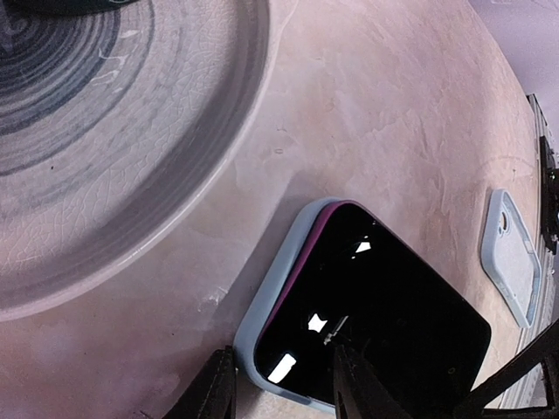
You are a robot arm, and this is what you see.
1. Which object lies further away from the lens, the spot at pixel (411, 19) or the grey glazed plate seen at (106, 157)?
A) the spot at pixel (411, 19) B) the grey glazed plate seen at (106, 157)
A)
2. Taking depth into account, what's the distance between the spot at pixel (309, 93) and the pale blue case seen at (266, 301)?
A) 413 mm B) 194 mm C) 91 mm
C)
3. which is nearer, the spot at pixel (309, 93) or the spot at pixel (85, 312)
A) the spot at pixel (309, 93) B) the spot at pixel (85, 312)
B)
